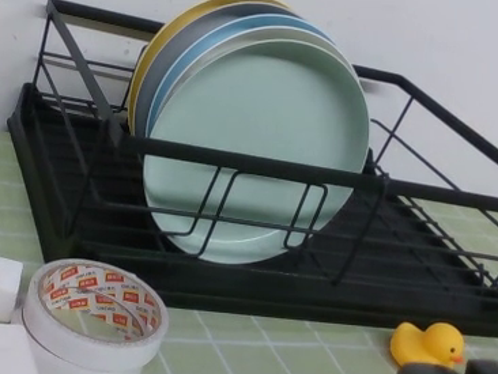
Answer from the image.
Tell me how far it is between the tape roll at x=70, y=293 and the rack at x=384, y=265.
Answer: 12.8 inches
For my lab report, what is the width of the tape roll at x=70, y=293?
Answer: 3.5 inches
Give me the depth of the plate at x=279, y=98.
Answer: 26.6 inches
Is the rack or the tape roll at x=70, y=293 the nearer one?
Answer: the tape roll
